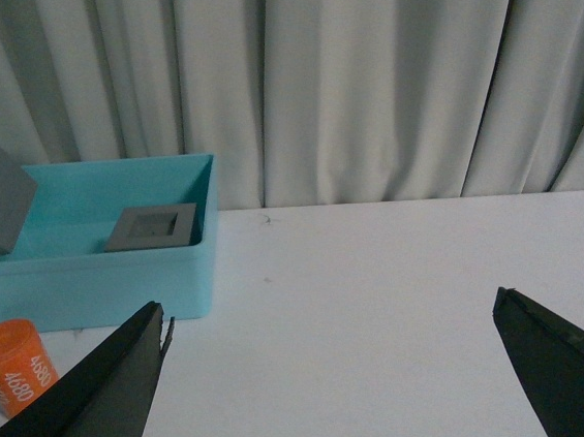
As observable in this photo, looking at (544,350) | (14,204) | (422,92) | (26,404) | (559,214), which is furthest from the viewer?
(559,214)

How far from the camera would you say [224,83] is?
0.544 meters

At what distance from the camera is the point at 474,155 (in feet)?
2.122

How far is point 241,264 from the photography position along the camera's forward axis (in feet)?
1.788

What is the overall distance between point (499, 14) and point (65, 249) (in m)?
0.652

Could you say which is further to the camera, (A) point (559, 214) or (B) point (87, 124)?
(A) point (559, 214)

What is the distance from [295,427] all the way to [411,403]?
108 millimetres

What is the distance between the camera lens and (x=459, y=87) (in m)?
0.567

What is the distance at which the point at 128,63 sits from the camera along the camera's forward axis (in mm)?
515

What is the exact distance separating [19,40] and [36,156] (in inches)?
6.19

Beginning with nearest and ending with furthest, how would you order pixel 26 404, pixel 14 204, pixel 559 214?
pixel 26 404 < pixel 14 204 < pixel 559 214

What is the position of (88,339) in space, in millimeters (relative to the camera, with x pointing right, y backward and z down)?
(-220, -437, 131)

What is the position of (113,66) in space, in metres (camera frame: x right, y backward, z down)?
(-0.231, -0.518, -0.196)

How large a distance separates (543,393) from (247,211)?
589 millimetres

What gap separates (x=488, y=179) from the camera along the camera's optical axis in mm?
668

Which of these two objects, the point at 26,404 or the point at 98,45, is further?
the point at 98,45

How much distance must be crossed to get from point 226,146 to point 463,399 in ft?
1.412

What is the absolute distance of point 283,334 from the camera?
0.444 metres

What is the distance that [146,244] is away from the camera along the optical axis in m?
0.440

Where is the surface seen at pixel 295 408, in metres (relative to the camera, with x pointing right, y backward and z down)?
(0.003, -0.370, 0.171)

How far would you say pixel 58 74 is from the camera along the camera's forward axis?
0.512 metres

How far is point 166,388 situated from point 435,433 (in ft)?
0.799

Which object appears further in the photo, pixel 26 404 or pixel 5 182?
pixel 5 182
